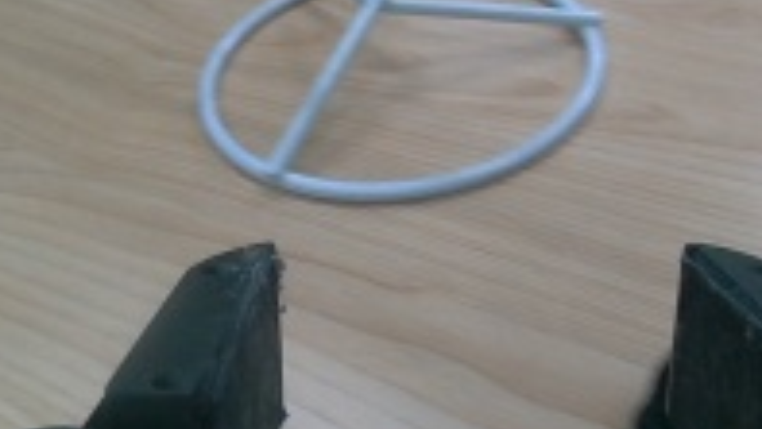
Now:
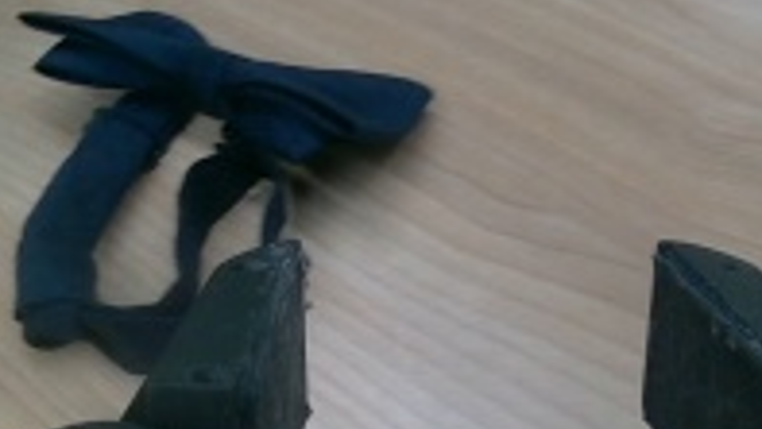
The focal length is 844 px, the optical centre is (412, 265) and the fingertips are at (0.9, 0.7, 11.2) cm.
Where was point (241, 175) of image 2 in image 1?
out of view
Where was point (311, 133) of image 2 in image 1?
out of view
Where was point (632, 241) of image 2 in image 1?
[67, 159]
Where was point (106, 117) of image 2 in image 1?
out of view
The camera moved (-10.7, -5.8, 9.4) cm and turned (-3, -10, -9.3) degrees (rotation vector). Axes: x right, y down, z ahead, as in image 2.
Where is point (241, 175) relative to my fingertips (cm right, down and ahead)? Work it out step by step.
Same point in image 1: out of view, so can't triangulate
Depth ~ 21.5 cm
Right of the camera = (x - centre x) * depth / focal length = (241 - 412) * 21.5 / 844 = -4.4 cm
Down from the camera = (y - centre y) * depth / focal length = (175 - 265) * 21.5 / 844 = -2.3 cm
From the fingertips = (right, down, depth) - fingertips = (-4.4, -2.3, 21.5) - (0.9, 0.7, 11.2) = (-5.3, -3.0, 10.3) cm
Would closing now pinch that exact spot? no
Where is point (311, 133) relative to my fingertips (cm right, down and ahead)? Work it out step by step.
Same point in image 1: out of view, so can't triangulate
Depth ~ 20.7 cm
Right of the camera = (x - centre x) * depth / focal length = (311 - 412) * 20.7 / 844 = -2.5 cm
Down from the camera = (y - centre y) * depth / focal length = (133 - 265) * 20.7 / 844 = -3.2 cm
From the fingertips = (right, down, depth) - fingertips = (-2.5, -3.2, 20.7) - (0.9, 0.7, 11.2) = (-3.4, -3.9, 9.5) cm
Would closing now pinch that exact spot? no
